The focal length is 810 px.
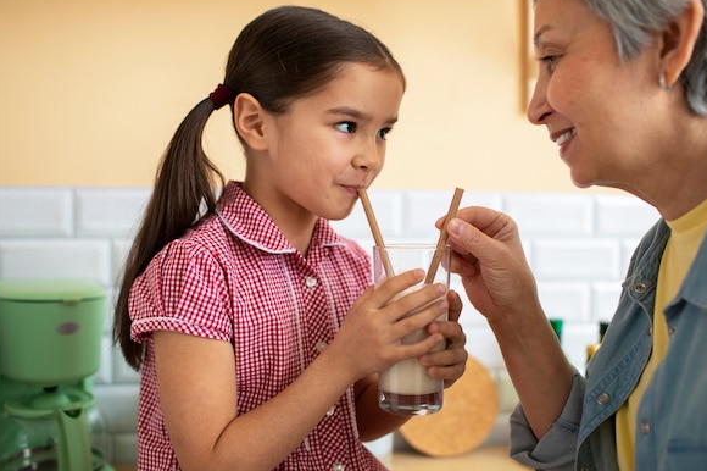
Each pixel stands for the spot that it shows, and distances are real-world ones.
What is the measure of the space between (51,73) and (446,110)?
34.8 inches

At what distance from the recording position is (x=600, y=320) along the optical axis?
1994mm

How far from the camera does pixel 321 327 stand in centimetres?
122

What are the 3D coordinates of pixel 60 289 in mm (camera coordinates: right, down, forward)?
(-555, 103, 1527)

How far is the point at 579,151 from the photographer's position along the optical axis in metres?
0.96

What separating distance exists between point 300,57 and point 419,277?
372 millimetres

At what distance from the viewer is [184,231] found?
1.23m

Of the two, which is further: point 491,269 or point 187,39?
point 187,39

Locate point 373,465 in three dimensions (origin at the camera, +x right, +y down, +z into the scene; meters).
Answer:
(0.03, 0.36, 1.26)

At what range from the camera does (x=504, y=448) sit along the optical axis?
1.88 metres

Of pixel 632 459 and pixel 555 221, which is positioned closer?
pixel 632 459

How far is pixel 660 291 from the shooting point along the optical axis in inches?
42.3

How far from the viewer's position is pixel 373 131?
1.16 metres

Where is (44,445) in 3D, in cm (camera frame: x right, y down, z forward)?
(-60, 41, 157)

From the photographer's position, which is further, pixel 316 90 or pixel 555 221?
pixel 555 221

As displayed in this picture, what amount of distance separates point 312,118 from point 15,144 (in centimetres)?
88

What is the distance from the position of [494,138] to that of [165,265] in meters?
1.06

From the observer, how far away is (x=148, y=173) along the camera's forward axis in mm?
1777

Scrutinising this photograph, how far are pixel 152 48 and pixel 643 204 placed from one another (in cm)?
123

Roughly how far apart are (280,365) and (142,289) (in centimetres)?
22

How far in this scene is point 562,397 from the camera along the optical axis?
1170 millimetres
